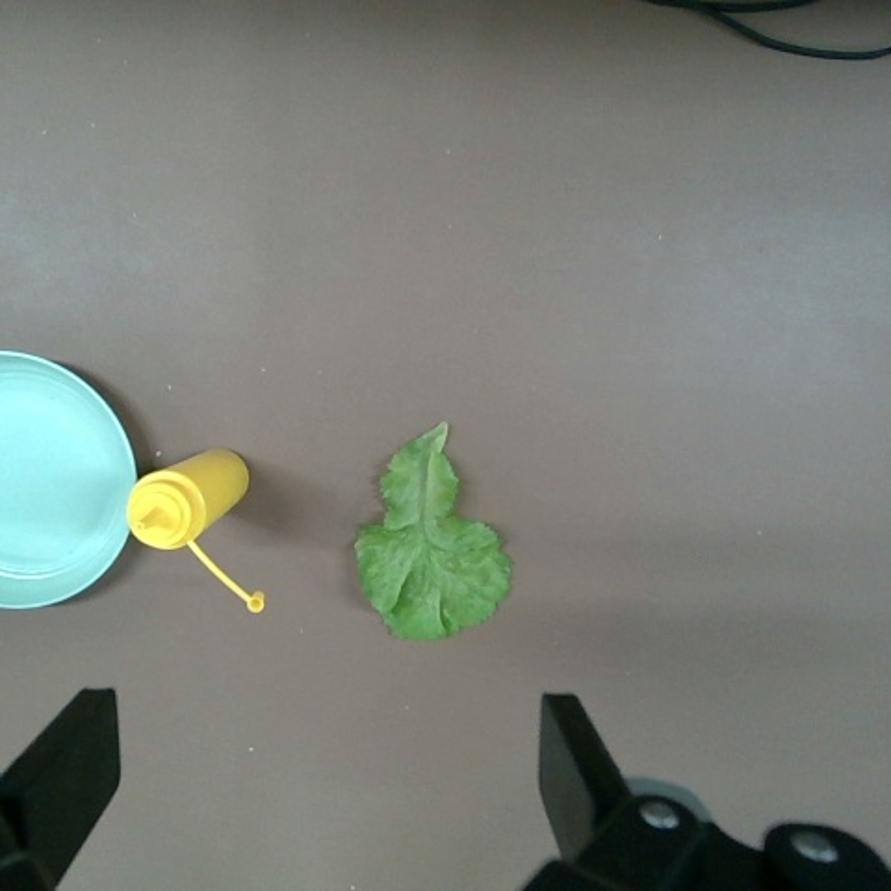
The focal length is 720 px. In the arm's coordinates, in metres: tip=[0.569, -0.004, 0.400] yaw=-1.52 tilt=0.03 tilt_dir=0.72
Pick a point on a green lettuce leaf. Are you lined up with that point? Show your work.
Green lettuce leaf: at (435, 567)
Where the gripper would land: (373, 476)
Error right in the picture ~ 0.047 m
Error up in the picture ~ -0.071 m
Picture right, in the arm's axes = (cos(yaw), sin(yaw)) = (cos(-1.52), sin(-1.52)) = (0.051, -0.999)
Picture up, in the arm's axes = (-sin(yaw), cos(yaw)) = (0.999, 0.051)
Move = error right * picture right + error up * picture up = 0.047 * (0.051, -0.999) + (-0.071) * (0.999, 0.051) = (-0.069, -0.051) m
Goal = tip + move = (0.569, -0.004) + (-0.069, -0.051) = (0.500, -0.055) m
Length of the move = sqrt((-0.069)**2 + (-0.051)**2) = 0.086 m
Lined up (within 0.02 m)? 0.086 >= 0.02, so no
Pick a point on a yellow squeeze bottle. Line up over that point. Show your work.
Yellow squeeze bottle: at (186, 496)
Where the gripper would land: (373, 476)
Error right in the picture ~ -0.106 m
Error up in the picture ~ 0.009 m (measured parallel to the ground, though from here the point appears below the landing spot)
Picture right, in the arm's axes = (cos(yaw), sin(yaw)) = (cos(-1.52), sin(-1.52)) = (0.051, -0.999)
Picture up, in the arm's axes = (-sin(yaw), cos(yaw)) = (0.999, 0.051)
Move = error right * picture right + error up * picture up = -0.106 * (0.051, -0.999) + 0.009 * (0.999, 0.051) = (0.004, 0.106) m
Goal = tip + move = (0.569, -0.004) + (0.004, 0.106) = (0.573, 0.102) m
Length of the move = sqrt(0.004**2 + 0.106**2) = 0.106 m
Lined up before the move (within 0.02 m)? 0.106 >= 0.02, so no
